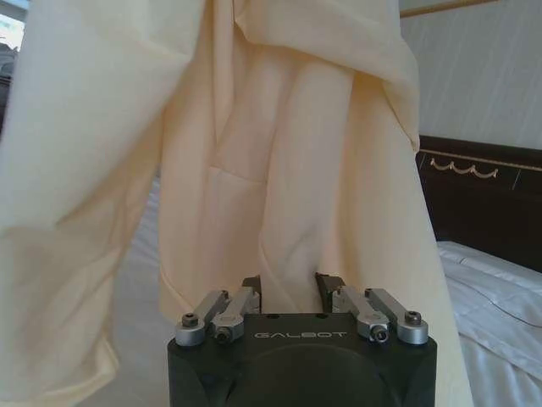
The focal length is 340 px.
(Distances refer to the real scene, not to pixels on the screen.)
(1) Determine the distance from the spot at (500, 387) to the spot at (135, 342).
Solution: 54.8 centimeters
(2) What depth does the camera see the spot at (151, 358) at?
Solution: 36.2 centimeters
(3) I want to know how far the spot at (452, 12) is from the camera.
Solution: 194.1 centimeters
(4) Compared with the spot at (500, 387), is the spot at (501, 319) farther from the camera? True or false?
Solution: True
